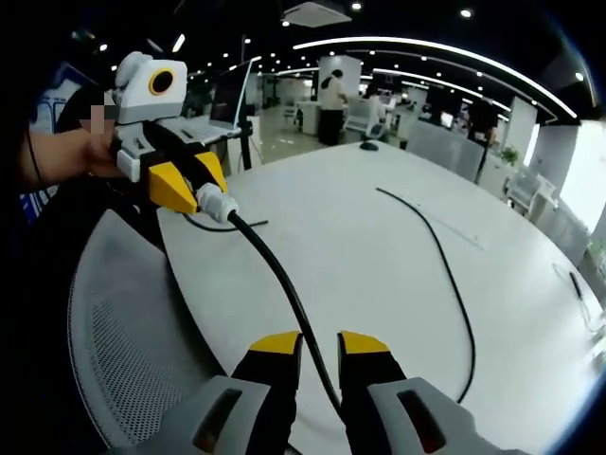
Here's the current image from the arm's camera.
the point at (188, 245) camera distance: 14 inches.
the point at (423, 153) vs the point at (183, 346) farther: The point at (423, 153).
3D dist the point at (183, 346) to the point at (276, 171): 23 inches.
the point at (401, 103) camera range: 171 inches.
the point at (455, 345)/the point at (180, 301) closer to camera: The point at (455, 345).
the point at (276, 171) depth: 25 inches.
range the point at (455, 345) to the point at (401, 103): 240 inches.
